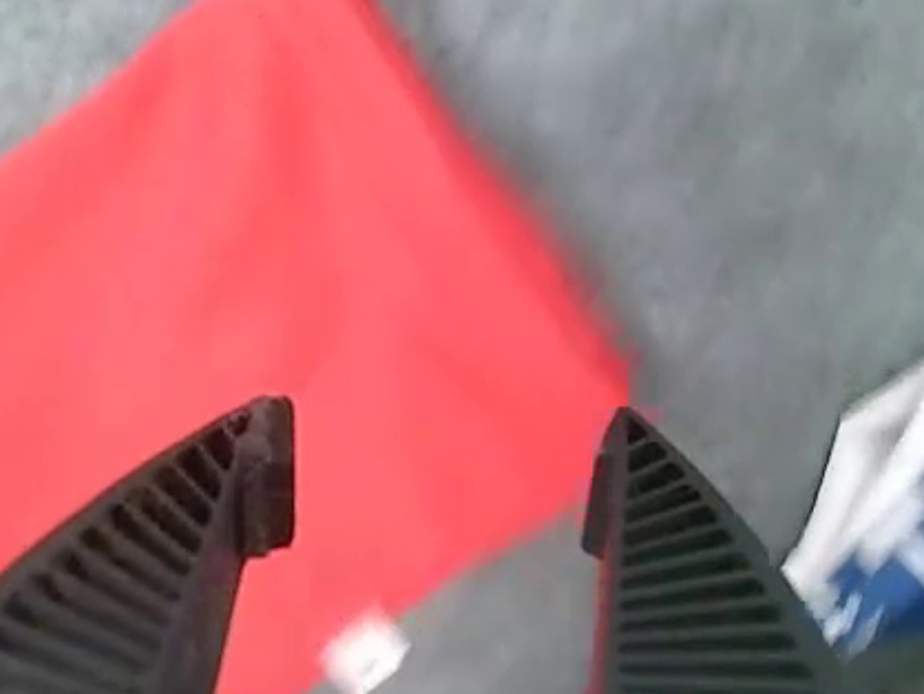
The breadth of the white tag at (368, 650) is about 2.2 cm.
The image puts the white tag at (368, 650) at a depth of 25.8 cm.
